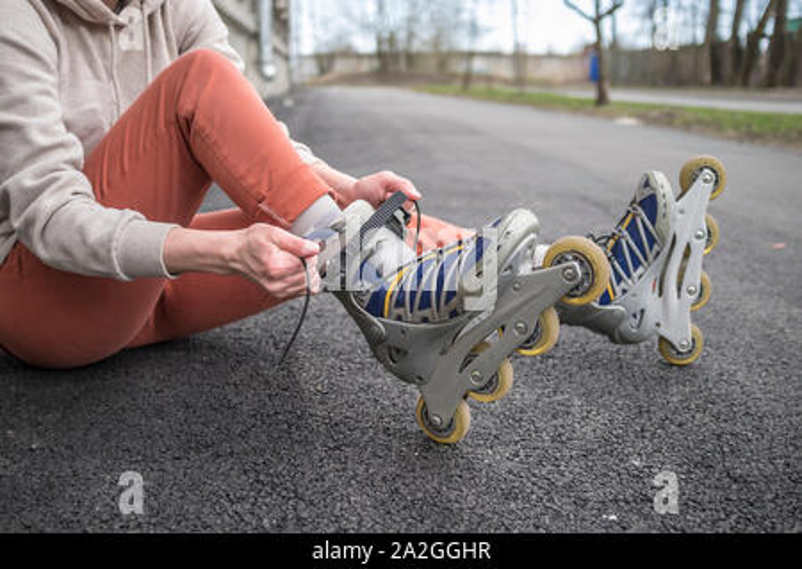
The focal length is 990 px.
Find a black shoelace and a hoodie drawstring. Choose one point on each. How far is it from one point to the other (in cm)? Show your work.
Black shoelace: at (309, 291), depth: about 105.2 cm
Hoodie drawstring: at (114, 68), depth: about 127.5 cm
Difference across the image: about 39.4 cm
Depth difference = 127.5 - 105.2 = 22.3 cm
Straight-line distance = sqrt(difference across the image^2 + depth difference^2) = sqrt(39.4^2 + 22.3^2) = 45.3 cm
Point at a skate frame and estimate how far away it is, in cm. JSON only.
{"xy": [462, 338], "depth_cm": 111.3}
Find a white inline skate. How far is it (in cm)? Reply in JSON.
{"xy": [455, 305], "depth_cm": 108.3}
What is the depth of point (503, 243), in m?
1.052
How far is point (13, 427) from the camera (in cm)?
120.5
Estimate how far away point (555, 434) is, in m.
1.209
